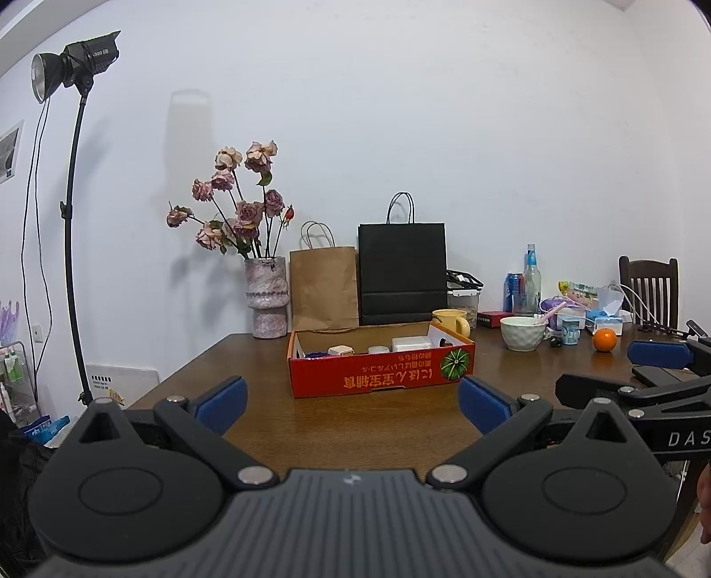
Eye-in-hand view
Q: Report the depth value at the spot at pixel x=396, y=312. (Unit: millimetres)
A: About 944 millimetres.
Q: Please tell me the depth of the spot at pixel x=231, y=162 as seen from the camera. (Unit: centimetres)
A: About 79.3 centimetres.
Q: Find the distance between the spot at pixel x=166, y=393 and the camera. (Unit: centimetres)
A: About 52.8 centimetres.
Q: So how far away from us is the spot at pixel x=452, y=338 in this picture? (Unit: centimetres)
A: About 64.8 centimetres.
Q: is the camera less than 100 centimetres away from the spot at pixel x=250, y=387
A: Yes.
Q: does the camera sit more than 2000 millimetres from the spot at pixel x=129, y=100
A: No.
